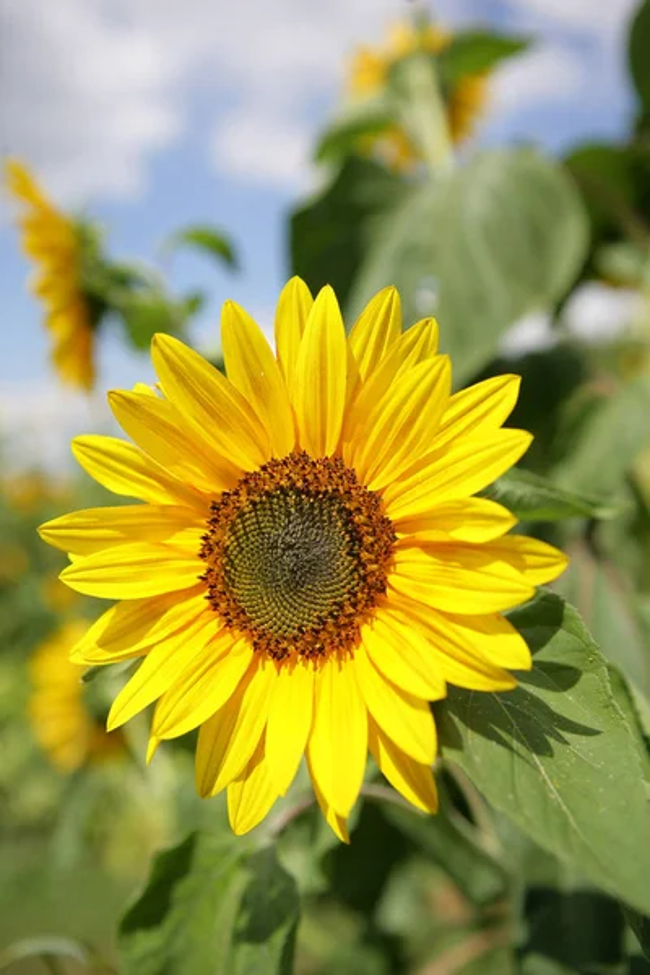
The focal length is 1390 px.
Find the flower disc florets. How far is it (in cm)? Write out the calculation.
Location: (298, 556)
Endpoints: (281, 658), (312, 459)
Size in the image = sqrt((312 - 281)^2 + (658 - 459)^2) = 201 px
True size: about 6.1 cm
Depth = focal length * true size / size in the image = 1390 * 6.1 / 201 = 42.2 cm
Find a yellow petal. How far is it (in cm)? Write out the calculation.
Location: (322, 377)
Endpoints: (317, 455), (327, 288)
Size in the image = sqrt((327 - 317)^2 + (455 - 288)^2) = 167 px
True size: about 4.6 cm
Depth = focal length * true size / size in the image = 1390 * 4.6 / 167 = 38.3 cm
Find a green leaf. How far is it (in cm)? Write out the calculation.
Location: (447, 244)
Endpoints: (291, 244), (584, 247)
Size in the image = sqrt((584 - 291)^2 + (247 - 244)^2) = 293 px
True size: about 11.8 cm
Depth = focal length * true size / size in the image = 1390 * 11.8 / 293 = 56.0 cm
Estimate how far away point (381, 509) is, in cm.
39.7
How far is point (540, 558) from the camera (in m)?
0.358
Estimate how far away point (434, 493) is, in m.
0.374
